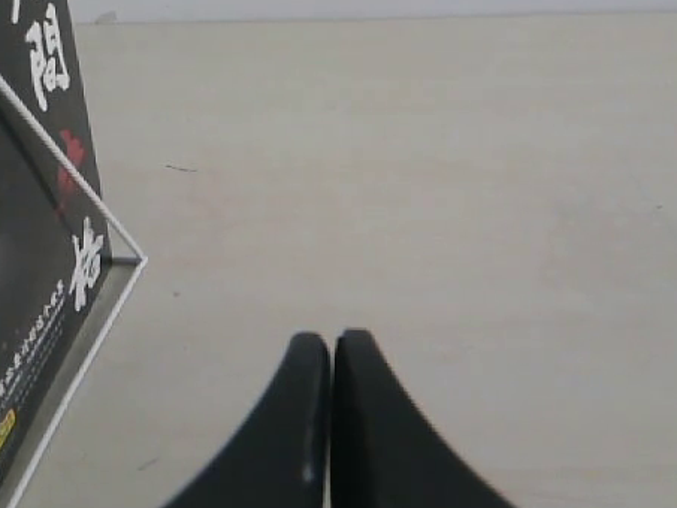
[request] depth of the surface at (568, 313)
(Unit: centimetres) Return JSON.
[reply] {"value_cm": 36.7}
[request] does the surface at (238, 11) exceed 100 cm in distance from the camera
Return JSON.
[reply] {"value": false}
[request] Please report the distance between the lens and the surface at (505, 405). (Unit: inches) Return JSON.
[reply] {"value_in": 12.8}
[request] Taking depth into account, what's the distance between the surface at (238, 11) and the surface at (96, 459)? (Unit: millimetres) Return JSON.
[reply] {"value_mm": 463}
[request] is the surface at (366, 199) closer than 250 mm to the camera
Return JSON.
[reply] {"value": false}
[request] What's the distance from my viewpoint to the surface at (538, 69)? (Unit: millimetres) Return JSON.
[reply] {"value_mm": 571}
